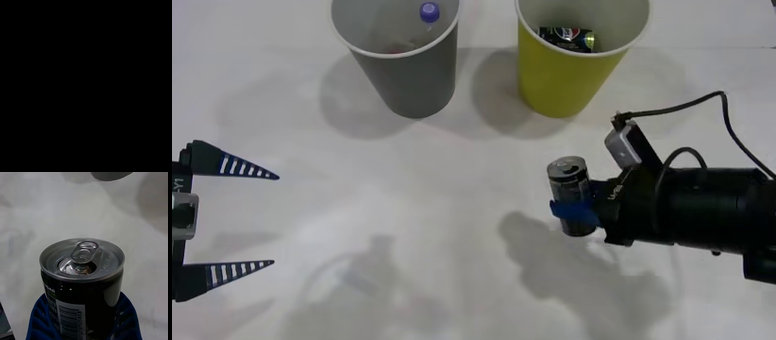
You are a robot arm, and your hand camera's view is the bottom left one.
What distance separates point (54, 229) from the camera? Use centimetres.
37.2 centimetres.
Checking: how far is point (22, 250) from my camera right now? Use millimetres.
About 387 millimetres from the camera.
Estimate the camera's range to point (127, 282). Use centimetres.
Depth: 26.0 centimetres.
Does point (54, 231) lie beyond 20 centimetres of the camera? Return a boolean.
True
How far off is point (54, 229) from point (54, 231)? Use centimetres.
That's roughly 0.6 centimetres.
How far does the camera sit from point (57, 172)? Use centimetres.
Somewhere near 46.4 centimetres.
